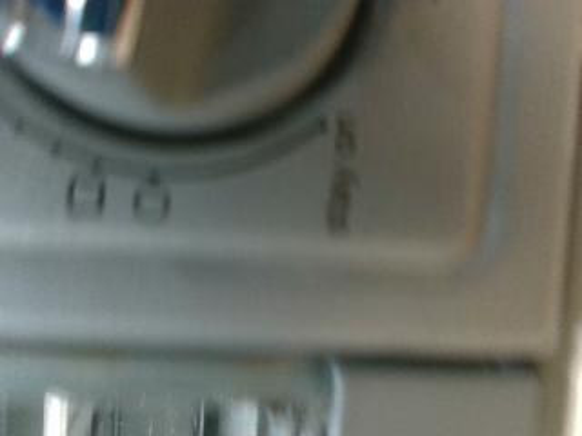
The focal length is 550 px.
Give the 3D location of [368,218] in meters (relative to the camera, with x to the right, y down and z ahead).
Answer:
(0.007, 0.000, 0.055)

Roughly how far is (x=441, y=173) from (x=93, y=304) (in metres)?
0.036

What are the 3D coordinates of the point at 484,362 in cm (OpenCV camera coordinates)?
(2.0, 1.6, 6.2)

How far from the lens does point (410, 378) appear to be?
0.191 feet

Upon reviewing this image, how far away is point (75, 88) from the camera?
0.049 meters

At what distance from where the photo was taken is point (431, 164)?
56 mm

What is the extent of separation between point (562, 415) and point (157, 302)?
0.046 metres

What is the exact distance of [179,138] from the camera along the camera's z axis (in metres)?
0.053

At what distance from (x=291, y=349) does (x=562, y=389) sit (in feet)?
0.104

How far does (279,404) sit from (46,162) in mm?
34

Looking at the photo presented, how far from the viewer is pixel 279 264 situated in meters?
0.055

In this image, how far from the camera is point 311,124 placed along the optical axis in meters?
0.054

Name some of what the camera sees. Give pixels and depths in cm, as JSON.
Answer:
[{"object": "round knob", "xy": [191, 55], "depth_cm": 4.4}, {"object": "grey panel", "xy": [273, 218], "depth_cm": 5.4}]

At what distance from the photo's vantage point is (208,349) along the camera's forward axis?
0.056 metres

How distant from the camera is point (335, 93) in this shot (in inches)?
2.12
